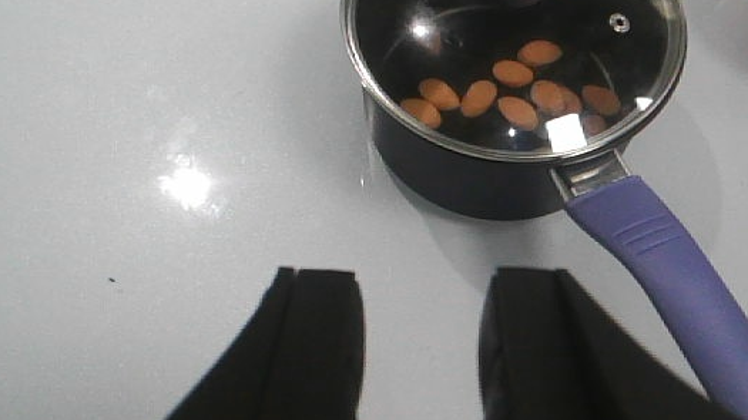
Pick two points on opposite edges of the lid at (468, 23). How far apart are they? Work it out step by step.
True span ~ 17.2 cm
Endpoints: (344, 23), (684, 23)
Apparent span = 684 - 344 = 340 px
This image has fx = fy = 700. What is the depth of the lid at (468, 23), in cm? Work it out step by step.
Depth = focal length * true span / apparent span = 700 * 17.2 / 340 = 35.4 cm
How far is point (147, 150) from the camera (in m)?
0.415
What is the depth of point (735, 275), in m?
0.386
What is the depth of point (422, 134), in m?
0.320
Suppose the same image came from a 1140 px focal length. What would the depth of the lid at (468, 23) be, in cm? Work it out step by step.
Depth = focal length * true span / apparent span = 1140 * 17.2 / 340 = 57.7 cm
